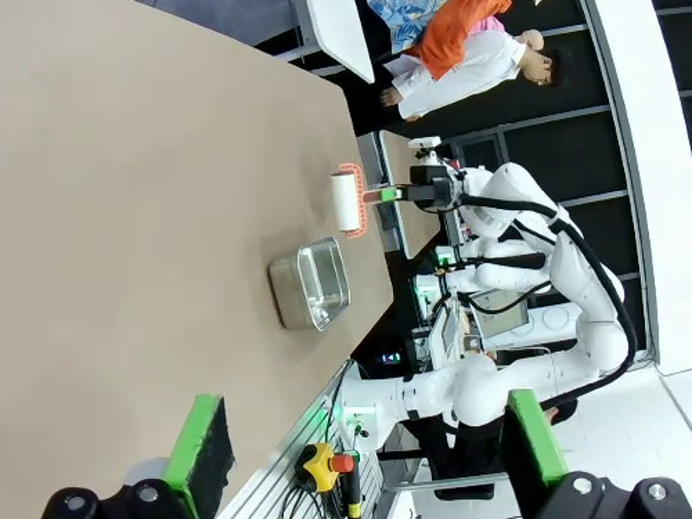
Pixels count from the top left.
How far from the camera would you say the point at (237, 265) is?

25.8 in.

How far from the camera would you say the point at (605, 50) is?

156.1 in.

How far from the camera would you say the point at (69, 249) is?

15.4 in.

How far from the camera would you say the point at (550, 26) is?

163.4 in.

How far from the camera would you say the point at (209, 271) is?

23.3 in.

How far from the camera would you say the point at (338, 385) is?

48.4 in.

